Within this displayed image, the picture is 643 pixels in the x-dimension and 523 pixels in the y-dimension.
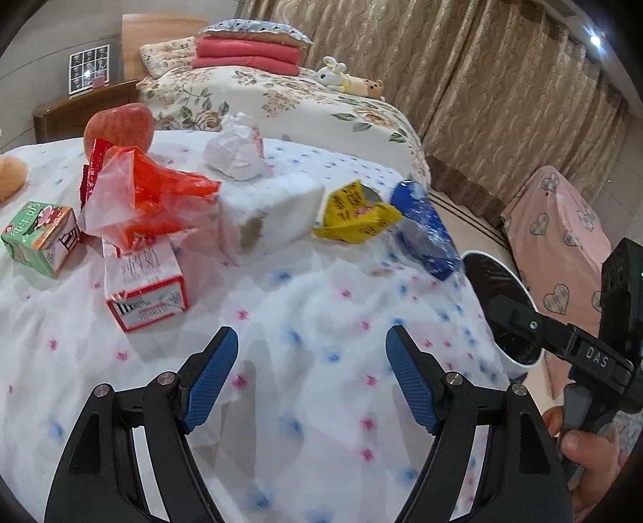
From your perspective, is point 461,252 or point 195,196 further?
point 461,252

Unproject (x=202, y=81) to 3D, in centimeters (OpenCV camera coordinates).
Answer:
(-46.7, -79.5, 78.6)

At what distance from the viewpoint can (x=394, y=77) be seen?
137.8 cm

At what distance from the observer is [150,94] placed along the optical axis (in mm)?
803

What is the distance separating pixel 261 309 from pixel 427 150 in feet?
6.486

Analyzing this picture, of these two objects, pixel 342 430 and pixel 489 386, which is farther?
pixel 489 386

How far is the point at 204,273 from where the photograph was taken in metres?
0.156

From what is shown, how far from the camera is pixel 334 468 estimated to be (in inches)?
3.68

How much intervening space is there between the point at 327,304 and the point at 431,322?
0.089 meters

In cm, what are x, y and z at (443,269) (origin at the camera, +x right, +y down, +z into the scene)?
(11.9, 0.5, 19.8)

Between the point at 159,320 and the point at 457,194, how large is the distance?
2183 millimetres

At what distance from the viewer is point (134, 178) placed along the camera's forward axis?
0.283 ft

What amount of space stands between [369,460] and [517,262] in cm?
192.2

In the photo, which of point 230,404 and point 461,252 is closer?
point 230,404

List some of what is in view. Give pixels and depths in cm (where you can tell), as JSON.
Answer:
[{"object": "yellow packet", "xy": [356, 213], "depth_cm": 18.3}, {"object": "red-white carton", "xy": [141, 286], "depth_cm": 10.4}, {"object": "white flowered cloth", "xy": [306, 306], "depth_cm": 16.0}, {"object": "pink heart-patterned cover", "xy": [563, 241]}, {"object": "white bin", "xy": [488, 276], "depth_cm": 34.3}, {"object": "white box", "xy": [269, 217], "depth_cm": 15.5}]

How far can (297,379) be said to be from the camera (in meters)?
0.125

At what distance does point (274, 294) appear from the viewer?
16.0 cm

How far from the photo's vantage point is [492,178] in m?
1.529
